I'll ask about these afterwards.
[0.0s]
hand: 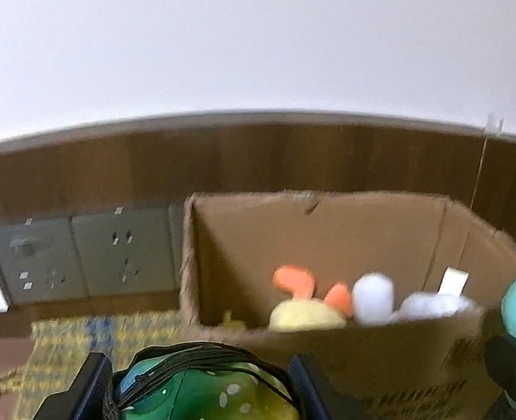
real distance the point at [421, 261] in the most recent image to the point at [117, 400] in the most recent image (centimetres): 31.3
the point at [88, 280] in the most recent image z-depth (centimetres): 31.1
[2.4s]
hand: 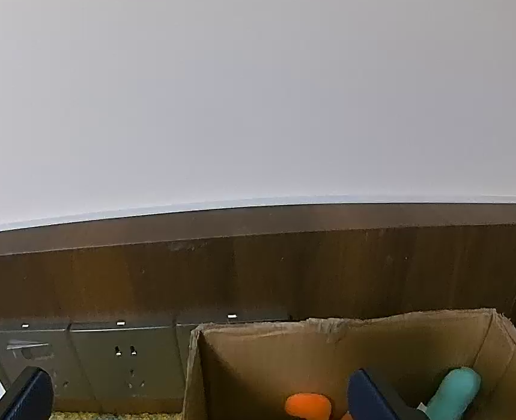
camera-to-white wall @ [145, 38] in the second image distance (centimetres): 22.1
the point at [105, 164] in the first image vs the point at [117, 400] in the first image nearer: point at [117, 400] in the first image
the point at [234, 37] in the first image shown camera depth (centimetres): 29.6
